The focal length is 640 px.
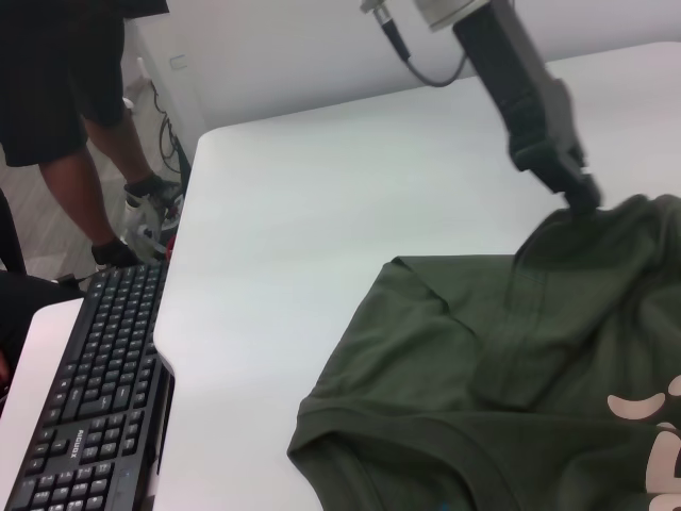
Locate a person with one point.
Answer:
[73, 95]

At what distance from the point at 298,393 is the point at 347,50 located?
47.0 centimetres

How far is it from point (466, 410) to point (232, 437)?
0.141 metres

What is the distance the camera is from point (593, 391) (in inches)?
14.50

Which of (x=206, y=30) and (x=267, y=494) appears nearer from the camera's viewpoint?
(x=267, y=494)

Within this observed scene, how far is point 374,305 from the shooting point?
1.511ft

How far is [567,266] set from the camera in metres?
0.452

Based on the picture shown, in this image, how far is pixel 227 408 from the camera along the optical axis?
41.0 centimetres

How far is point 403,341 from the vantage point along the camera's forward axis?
0.428 meters

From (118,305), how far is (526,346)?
0.602 meters

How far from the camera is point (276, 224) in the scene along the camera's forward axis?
22.76 inches

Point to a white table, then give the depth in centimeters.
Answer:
(318, 213), 58.1 centimeters

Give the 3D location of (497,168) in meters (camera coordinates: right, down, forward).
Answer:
(0.137, -0.081, 0.589)

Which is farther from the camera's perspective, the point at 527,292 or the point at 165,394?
the point at 165,394

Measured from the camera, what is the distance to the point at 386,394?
0.395 metres

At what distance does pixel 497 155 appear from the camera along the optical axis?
60.7 cm

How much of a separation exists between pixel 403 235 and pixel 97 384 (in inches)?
16.41

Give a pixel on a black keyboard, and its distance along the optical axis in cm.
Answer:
(90,394), 71.9 cm

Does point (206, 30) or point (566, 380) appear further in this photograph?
point (206, 30)

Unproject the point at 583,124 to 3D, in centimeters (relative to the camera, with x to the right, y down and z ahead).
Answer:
(22.9, -12.9, 62.9)
